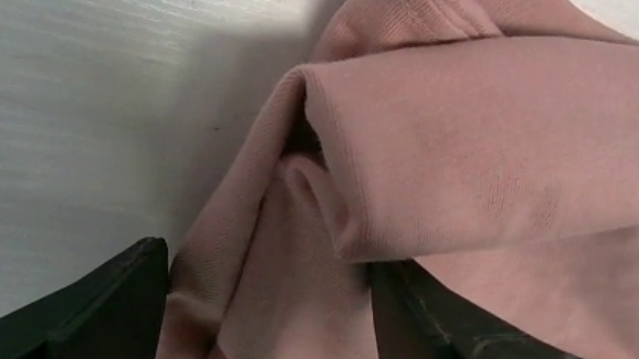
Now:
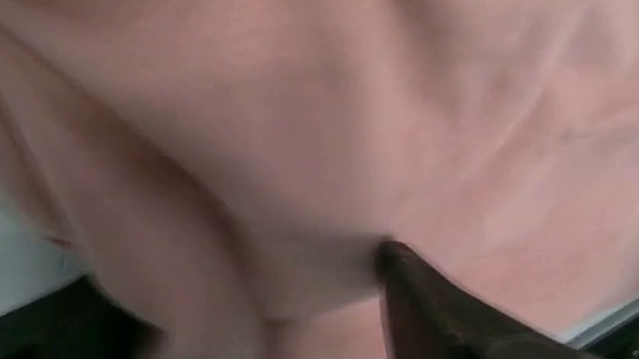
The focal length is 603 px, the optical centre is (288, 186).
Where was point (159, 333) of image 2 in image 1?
moved
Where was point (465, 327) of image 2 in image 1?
on the gripper
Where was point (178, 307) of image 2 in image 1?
moved
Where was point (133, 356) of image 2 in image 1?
on the gripper
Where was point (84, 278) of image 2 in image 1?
on the gripper
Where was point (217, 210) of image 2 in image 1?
moved
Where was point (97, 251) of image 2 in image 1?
moved
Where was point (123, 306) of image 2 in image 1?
on the gripper
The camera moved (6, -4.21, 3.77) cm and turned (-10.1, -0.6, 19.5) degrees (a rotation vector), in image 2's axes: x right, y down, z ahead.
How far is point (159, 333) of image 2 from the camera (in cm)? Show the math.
Same point in image 1: it moved, so can't triangulate
Estimated depth ≈ 12.4 cm
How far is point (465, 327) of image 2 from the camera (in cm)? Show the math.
Same point in image 1: it moves with the camera, so can't triangulate
Estimated depth ≈ 8.9 cm
